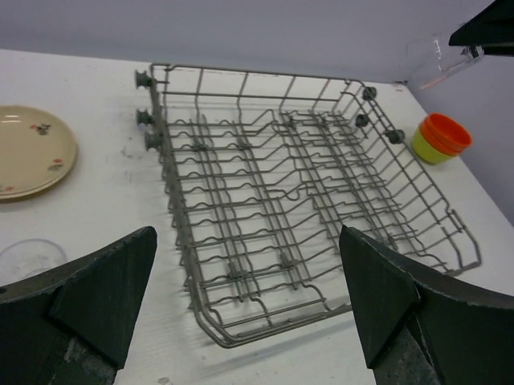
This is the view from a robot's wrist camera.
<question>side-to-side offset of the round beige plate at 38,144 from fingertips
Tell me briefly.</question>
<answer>Roughly 302 mm to the left.</answer>
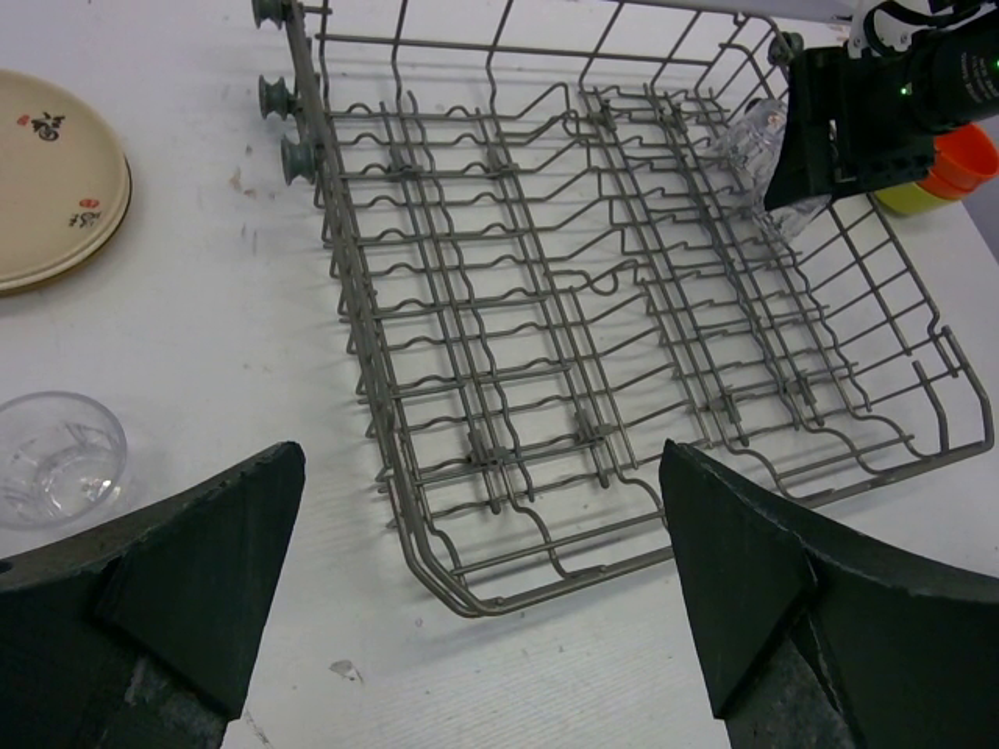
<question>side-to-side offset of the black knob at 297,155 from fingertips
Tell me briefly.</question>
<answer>Roughly 114 mm to the left.</answer>
